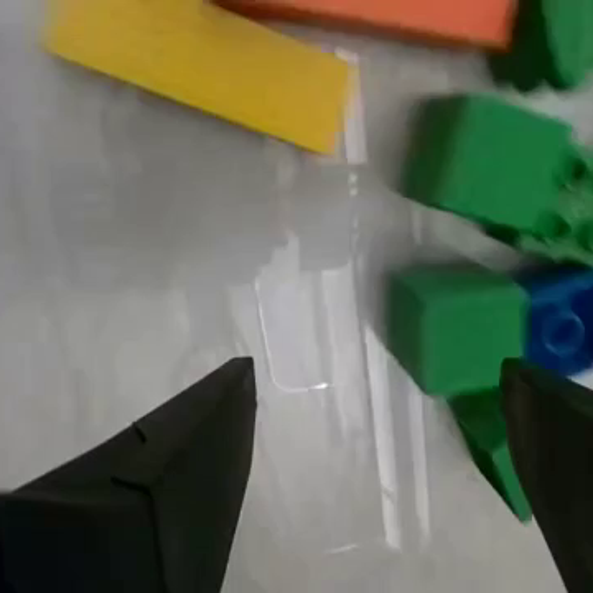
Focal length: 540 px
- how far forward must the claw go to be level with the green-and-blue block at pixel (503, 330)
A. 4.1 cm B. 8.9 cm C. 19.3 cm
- A
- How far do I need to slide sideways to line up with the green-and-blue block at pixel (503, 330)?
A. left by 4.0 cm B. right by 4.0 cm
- B
